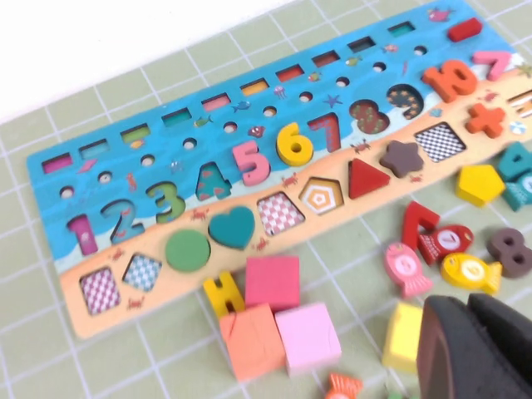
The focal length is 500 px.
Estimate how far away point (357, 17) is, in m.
0.515
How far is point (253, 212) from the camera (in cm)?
40.1
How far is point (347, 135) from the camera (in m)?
0.436
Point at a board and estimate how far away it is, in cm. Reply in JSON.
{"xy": [158, 201], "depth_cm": 41.5}
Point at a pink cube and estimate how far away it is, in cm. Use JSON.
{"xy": [272, 276], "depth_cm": 34.4}
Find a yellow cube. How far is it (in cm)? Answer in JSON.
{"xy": [400, 353], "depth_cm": 31.6}
